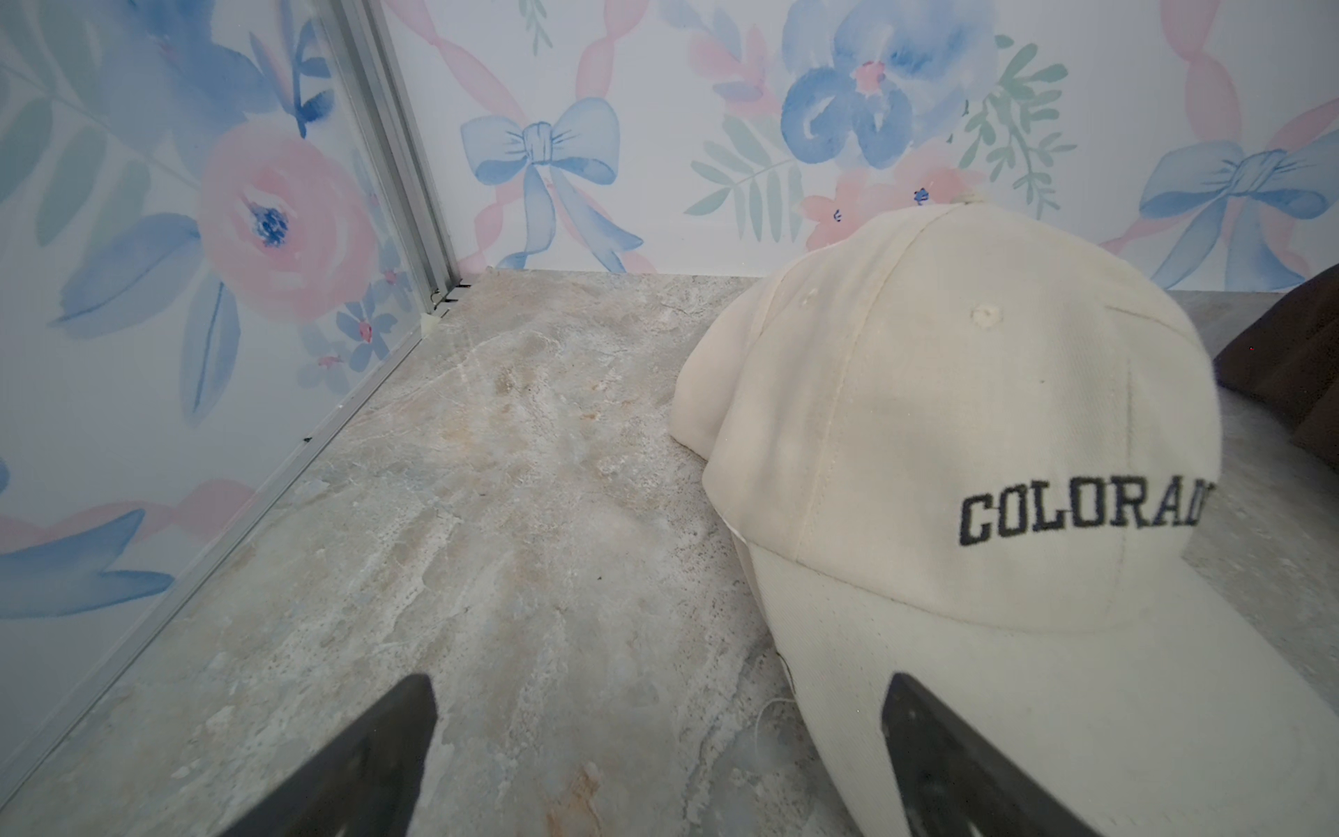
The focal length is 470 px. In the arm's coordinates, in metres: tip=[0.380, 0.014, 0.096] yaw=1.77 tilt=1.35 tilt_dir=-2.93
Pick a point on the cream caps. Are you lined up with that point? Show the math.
Cream caps: pixel (942, 434)
Spot straight below the gripper: (671, 817)
Gap right in the picture: about 0.088 m
Gap up in the picture: about 0.069 m
Picture right, in the arm's axes = (cos(yaw), sin(yaw)) = (cos(1.77), sin(1.77)) = (-0.198, 0.980)
Picture up, in the arm's axes = (-sin(yaw), cos(yaw)) = (-0.980, -0.198)
Move = gap right * picture right + gap up * picture up = 0.088 * (-0.198, 0.980) + 0.069 * (-0.980, -0.198) = (-0.085, 0.073) m
New position = tip + move = (0.380, 0.014) + (-0.085, 0.073) = (0.295, 0.087) m
Length of the move = sqrt((-0.085)^2 + 0.073^2) = 0.112 m
Lined up (within 0.02 m)? 0.112 >= 0.02, so no
